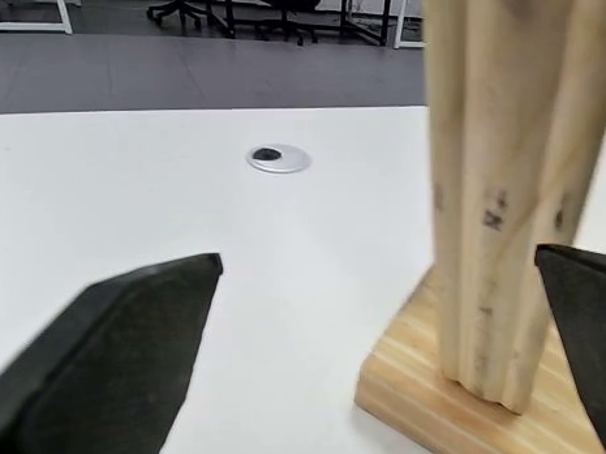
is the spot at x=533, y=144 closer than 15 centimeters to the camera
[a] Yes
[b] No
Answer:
a
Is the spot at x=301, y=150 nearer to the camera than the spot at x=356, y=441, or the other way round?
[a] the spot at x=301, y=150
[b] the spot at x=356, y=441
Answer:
b
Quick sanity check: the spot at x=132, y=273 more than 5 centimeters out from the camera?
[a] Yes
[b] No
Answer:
a
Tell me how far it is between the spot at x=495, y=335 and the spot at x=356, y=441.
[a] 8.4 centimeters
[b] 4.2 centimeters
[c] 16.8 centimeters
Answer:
a
